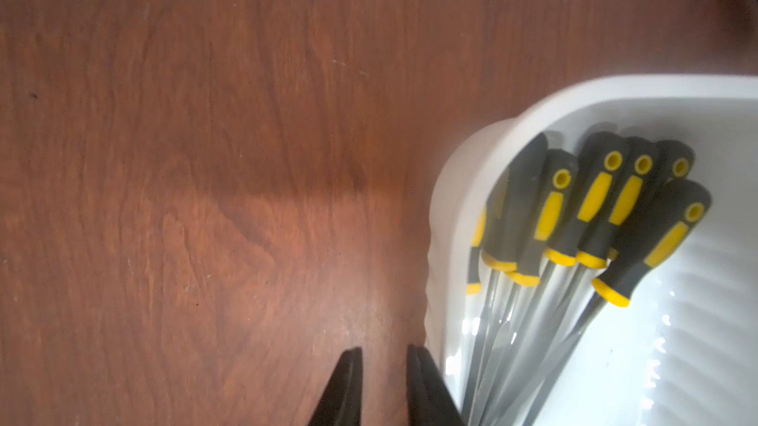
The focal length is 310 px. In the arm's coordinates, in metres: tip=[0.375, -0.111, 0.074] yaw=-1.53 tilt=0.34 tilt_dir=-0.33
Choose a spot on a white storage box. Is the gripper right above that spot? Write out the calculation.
White storage box: pixel (708, 368)
Where the gripper would land: (374, 265)
Gap right in the image ≈ 0.182 m
Gap up in the image ≈ -0.059 m
Image right, in the arm's axes = (cos(yaw), sin(yaw)) = (cos(-1.53), sin(-1.53)) = (0.041, -0.999)
Image up, in the arm's axes = (-sin(yaw), cos(yaw)) = (0.999, 0.041)
Move = gap right * image right + gap up * image up = 0.182 * (0.041, -0.999) + (-0.059) * (0.999, 0.041) = (-0.051, -0.184) m
Target = tip + move = (0.375, -0.111) + (-0.051, -0.184) = (0.324, -0.295) m
Distance to move = sqrt((-0.051)^2 + (-0.184)^2) = 0.191 m
Lined up (within 0.02 m)? 0.191 >= 0.02, so no
